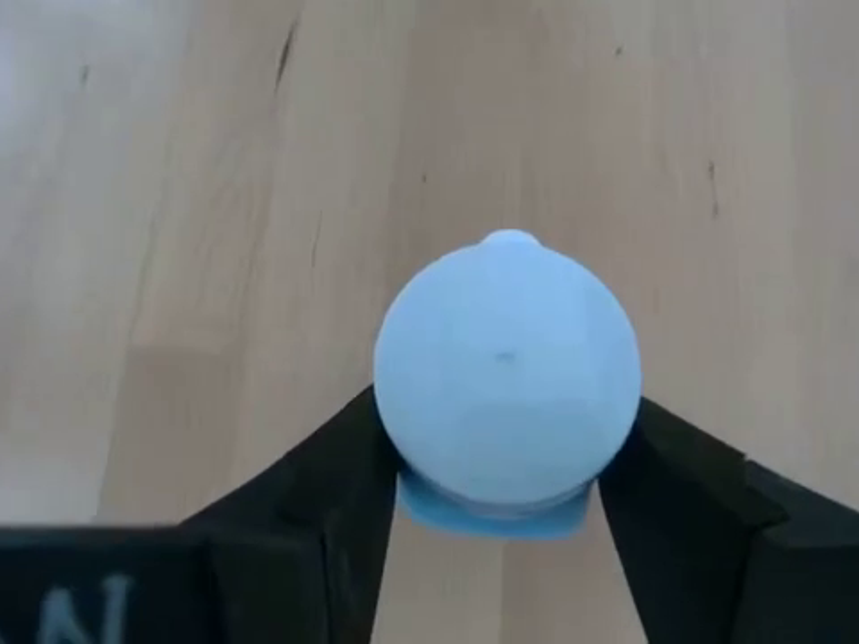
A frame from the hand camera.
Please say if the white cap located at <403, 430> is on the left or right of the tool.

left

